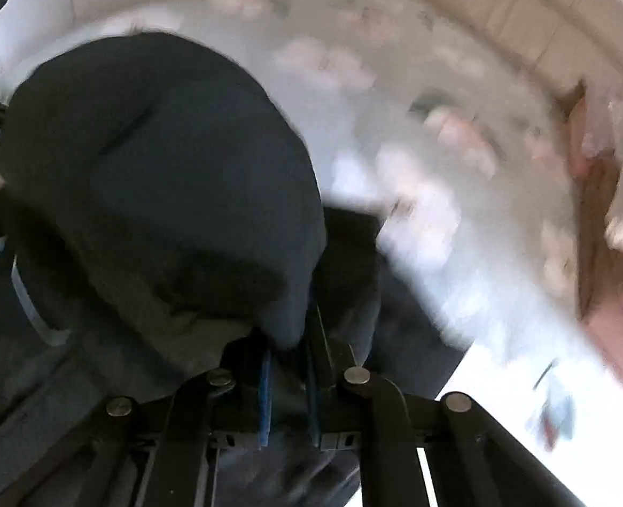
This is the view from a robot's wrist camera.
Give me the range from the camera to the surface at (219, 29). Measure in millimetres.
The camera is 527 mm from the surface at (219, 29).
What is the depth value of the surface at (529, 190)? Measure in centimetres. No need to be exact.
Maybe 58 cm.
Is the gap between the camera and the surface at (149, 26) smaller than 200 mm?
No
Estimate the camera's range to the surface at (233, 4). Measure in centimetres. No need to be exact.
I'd say 61 cm.
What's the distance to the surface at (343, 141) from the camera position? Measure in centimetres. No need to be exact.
Around 45 cm.
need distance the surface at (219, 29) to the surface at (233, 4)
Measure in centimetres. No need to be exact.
It's about 18 cm.
